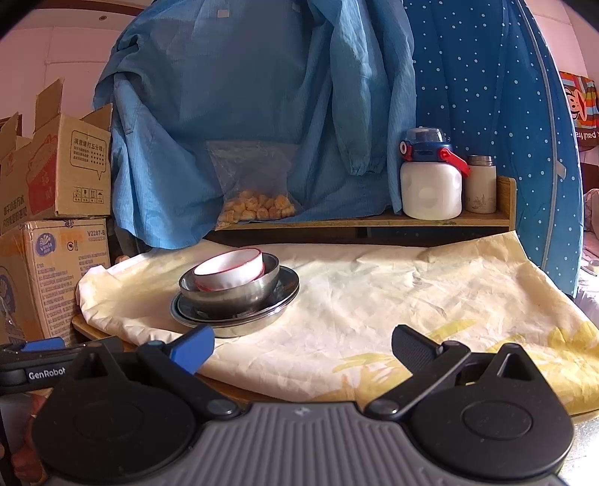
**The spot at 170,233 is how far from the spot at 177,228 in centimetres?**
2.4 centimeters.

**Given the spot at 213,475 and the spot at 338,174, return the one farther from the camera.**
The spot at 338,174.

**What distance separates the spot at 411,385 from the camera in centimetres?**
6.4 centimeters.

**How much is the distance from the spot at 454,265 to the spot at 511,208 in centimetres?**
16.1 centimeters.

**closer one? the spot at 511,208 / the spot at 170,233**
The spot at 511,208.

